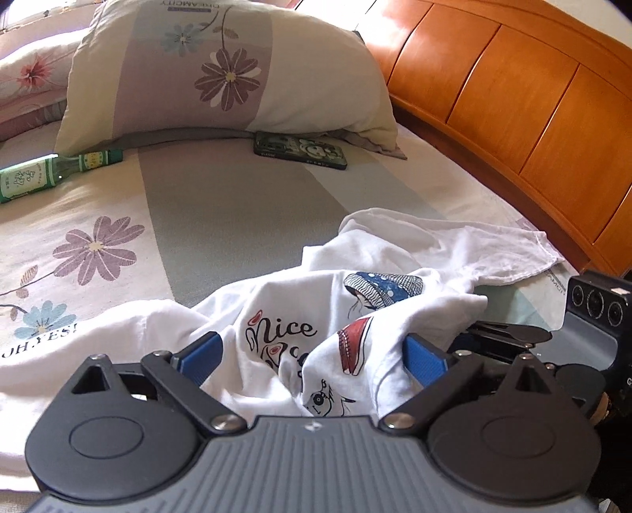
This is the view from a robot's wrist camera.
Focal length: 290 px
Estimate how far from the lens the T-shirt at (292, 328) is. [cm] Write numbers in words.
twenty centimetres
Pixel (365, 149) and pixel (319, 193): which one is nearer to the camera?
pixel (319, 193)
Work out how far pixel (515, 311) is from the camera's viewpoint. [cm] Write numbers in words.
thirty-two centimetres
